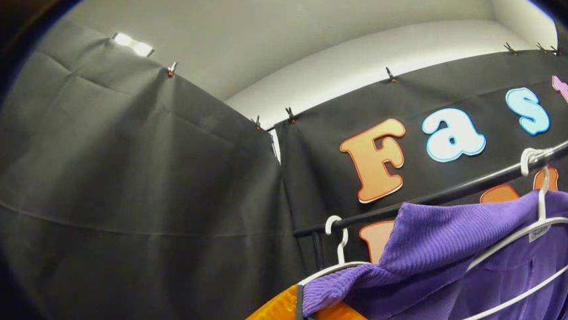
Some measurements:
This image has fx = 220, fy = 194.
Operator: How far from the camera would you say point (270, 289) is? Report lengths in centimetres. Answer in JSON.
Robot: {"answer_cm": 54.7}
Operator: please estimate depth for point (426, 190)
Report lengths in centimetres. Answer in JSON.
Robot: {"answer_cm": 56.4}
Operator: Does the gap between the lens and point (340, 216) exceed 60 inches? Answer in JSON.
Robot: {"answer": false}
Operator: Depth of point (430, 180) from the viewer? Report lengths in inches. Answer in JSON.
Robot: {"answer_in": 22.4}
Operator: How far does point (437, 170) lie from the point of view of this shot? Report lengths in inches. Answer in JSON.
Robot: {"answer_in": 22.2}
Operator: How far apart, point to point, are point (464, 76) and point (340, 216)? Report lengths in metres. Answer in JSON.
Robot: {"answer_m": 0.888}
